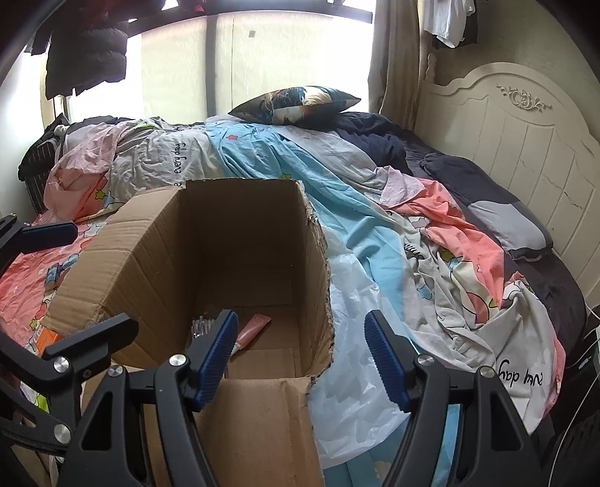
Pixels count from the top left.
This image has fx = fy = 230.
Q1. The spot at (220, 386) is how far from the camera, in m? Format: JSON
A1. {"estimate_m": 0.098}

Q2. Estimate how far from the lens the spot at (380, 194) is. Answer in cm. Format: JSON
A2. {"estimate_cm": 56.5}

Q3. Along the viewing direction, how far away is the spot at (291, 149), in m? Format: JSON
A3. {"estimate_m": 0.576}

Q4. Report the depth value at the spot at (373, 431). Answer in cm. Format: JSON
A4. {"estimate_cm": 18.3}

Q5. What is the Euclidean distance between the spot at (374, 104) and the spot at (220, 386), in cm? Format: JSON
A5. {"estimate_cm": 147.2}

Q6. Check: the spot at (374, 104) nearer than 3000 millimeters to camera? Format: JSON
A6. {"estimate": true}

